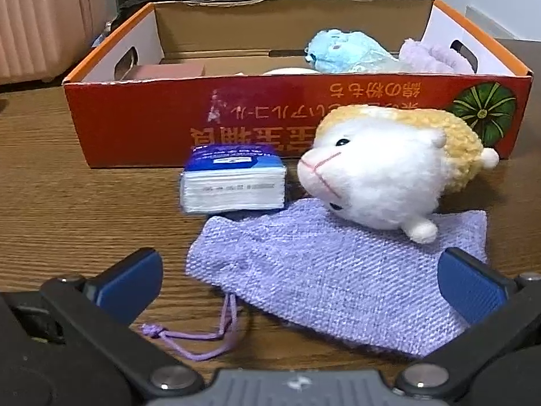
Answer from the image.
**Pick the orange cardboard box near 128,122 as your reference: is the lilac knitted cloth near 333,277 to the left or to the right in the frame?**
right

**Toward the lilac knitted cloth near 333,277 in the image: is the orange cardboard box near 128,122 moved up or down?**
down

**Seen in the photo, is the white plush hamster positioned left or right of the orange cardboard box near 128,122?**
right

